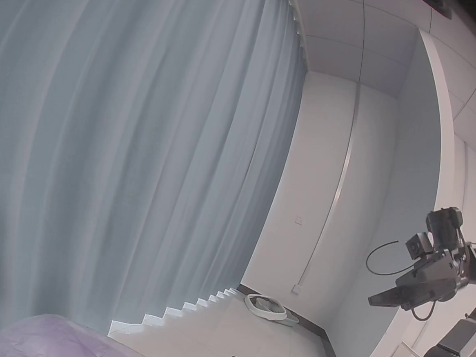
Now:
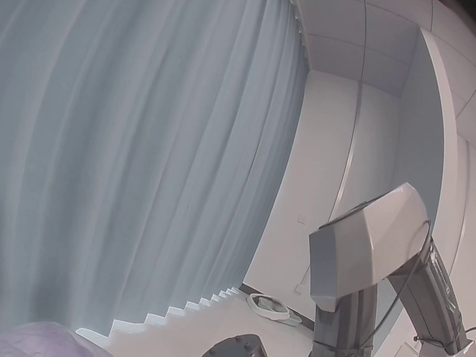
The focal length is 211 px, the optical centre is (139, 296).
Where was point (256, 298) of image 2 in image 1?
[253, 298]
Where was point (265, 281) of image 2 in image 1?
[262, 281]
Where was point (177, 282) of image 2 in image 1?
[175, 283]
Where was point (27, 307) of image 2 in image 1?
[28, 308]
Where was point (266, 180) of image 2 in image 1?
[264, 182]
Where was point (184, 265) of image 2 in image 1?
[182, 267]
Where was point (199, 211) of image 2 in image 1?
[196, 213]
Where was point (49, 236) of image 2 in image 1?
[49, 240]
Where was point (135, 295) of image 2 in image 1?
[133, 296]
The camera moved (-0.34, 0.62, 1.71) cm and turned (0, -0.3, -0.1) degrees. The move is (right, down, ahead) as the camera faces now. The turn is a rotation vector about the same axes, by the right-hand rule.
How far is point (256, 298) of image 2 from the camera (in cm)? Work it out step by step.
In image 1: (253, 298)
Lens distortion: too large to triangulate
Depth ≈ 187.5 cm
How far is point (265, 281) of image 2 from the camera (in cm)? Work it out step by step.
In image 1: (262, 281)
Lens distortion: too large to triangulate
Depth ≈ 194.6 cm
